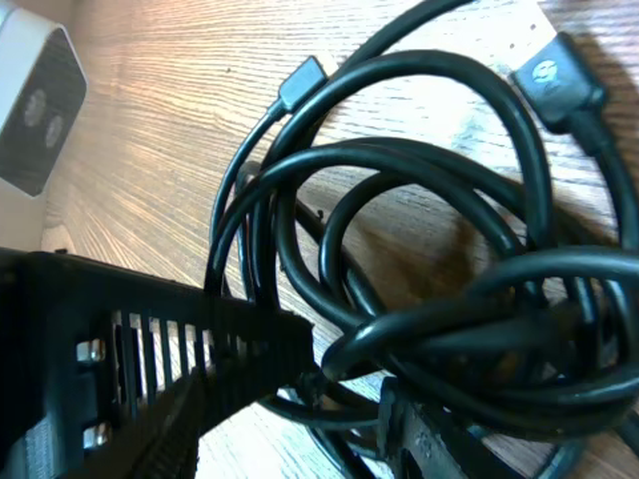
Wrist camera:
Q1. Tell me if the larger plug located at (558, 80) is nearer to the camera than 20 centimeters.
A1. Yes.

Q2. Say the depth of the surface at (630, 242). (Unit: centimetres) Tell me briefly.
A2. The depth of the surface at (630, 242) is 9.9 centimeters.

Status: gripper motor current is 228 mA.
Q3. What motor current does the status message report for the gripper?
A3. 228 mA

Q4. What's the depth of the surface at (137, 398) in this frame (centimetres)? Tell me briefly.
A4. Seen from the camera, the surface at (137, 398) lies at a depth of 10.7 centimeters.

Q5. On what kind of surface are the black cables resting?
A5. A wood-grain surface

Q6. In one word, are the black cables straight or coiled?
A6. Coiled

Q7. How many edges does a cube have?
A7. Twelve edges

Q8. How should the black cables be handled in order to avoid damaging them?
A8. Gently, without sharp bends or tugging

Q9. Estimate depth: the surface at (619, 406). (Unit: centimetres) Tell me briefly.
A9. The surface at (619, 406) sits 8.7 centimeters from the camera.

